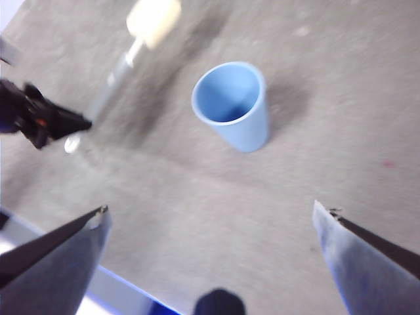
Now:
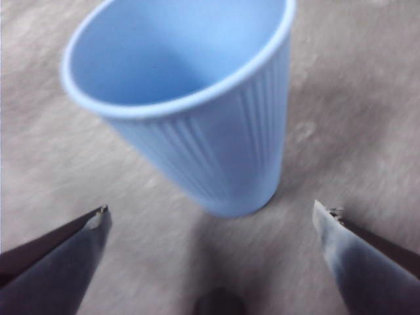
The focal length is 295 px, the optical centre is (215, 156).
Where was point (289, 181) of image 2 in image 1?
[272, 132]
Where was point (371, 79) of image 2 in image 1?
[301, 79]
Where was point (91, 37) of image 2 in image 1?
[200, 98]
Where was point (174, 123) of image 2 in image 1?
[240, 123]
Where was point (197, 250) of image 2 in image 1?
[240, 167]
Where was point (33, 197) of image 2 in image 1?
[154, 163]
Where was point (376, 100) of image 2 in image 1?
[303, 90]
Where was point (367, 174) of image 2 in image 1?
[302, 124]
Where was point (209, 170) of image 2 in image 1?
[246, 134]
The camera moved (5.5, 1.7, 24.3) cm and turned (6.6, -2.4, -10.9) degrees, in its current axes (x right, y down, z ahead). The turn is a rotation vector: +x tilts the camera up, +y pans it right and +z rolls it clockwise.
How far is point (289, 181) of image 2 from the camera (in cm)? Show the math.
Same point in image 1: (272, 132)
Lens distortion: small
Corrected for the turn = (272, 132) rotated by (-6.6, 2.4, 10.9) degrees = (285, 178)
Parallax in x = 285 − 289 = -4 px, too small to triangulate
Estimated depth ≈ 17.7 cm
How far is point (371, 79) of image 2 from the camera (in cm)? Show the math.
Same point in image 1: (301, 79)
Lens distortion: small
Corrected for the turn = (301, 79) rotated by (-6.6, 2.4, 10.9) degrees = (322, 132)
Parallax in y = 132 − 79 = 53 px
Pixels from centre = 132 − 156 = -24 px
Depth = (focal length × move down − pixels from centre × move ahead) ÷ parallax = (295 × 1.7 − (-24) × 24.3) ÷ 53 = (501.5 − (-583.2)) ÷ 53 = 1084.7 ÷ 53 = 20.5 cm
